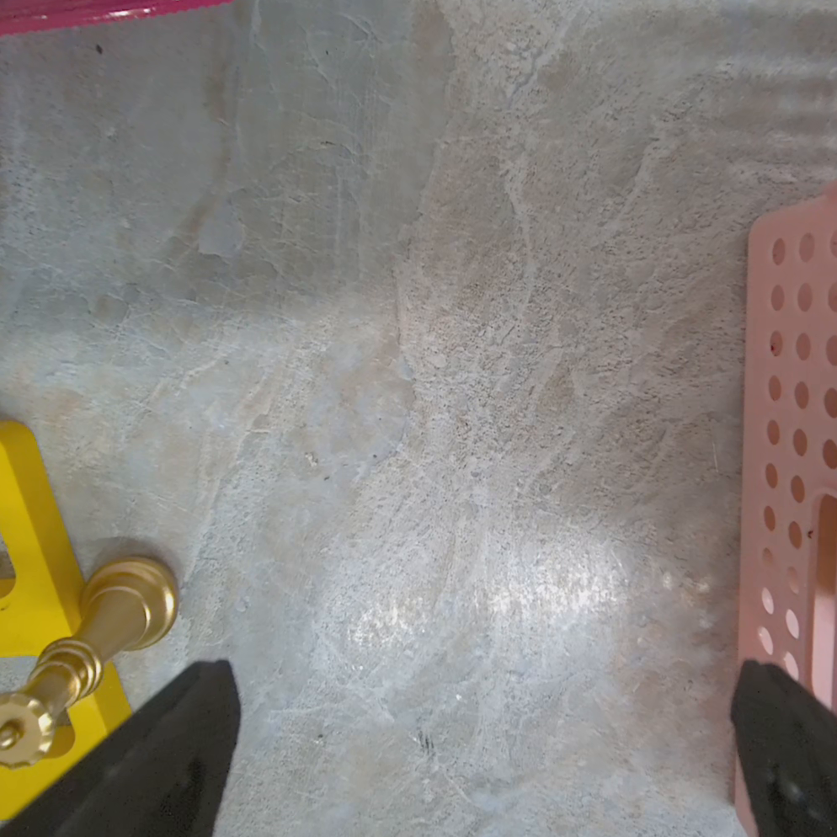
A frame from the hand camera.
(1) To reach the brass knob from the image centre, should the gripper move away from or towards the image's left edge?
Solution: towards
(2) To grab the brass knob, should the gripper move toward the left or right side of the image?
Solution: left
